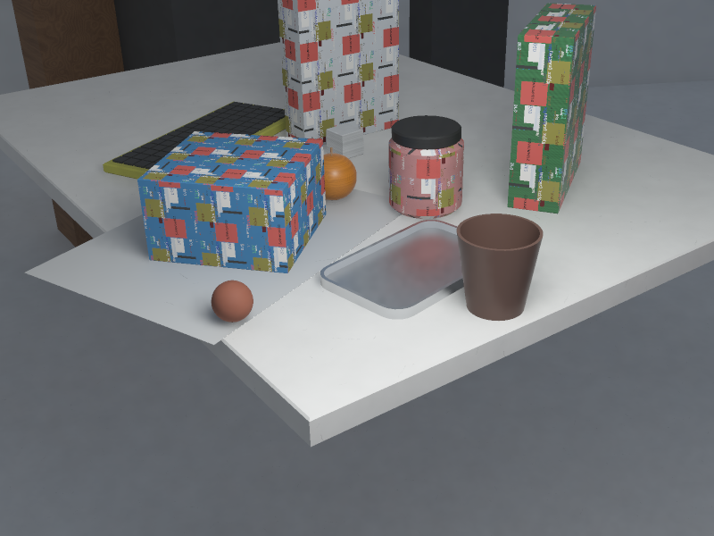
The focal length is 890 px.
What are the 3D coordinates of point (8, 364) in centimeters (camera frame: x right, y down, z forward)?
(-90.7, 25.2, 230.5)

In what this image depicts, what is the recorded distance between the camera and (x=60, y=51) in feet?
8.554

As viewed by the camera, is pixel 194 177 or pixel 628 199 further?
pixel 628 199

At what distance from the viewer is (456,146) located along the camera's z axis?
3.330 ft

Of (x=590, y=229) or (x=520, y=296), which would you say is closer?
(x=520, y=296)

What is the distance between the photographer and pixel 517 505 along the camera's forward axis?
180.8cm

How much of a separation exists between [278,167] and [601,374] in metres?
1.489

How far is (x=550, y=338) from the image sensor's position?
7.732 ft

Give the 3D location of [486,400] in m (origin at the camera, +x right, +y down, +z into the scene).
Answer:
(0.311, 0.317, 2.121)

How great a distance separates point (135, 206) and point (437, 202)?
0.374 meters

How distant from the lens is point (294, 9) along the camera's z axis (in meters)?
1.174

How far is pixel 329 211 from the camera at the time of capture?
3.504 feet

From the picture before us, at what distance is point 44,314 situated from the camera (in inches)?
99.45

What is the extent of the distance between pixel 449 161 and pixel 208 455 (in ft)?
3.879

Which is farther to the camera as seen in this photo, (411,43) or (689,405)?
(411,43)

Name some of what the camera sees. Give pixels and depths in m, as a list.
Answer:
- cube [345,140]: 1.206 m
- cup [498,270]: 0.803 m

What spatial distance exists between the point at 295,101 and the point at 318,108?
0.108ft

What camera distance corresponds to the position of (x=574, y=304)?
34.16 inches
